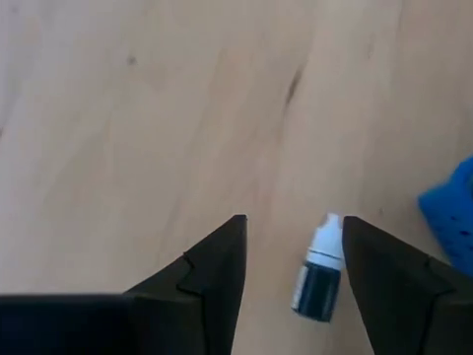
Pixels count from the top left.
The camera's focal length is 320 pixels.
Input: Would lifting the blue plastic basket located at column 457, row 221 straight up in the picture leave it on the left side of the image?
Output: no
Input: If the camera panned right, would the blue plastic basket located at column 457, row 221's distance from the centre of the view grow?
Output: no
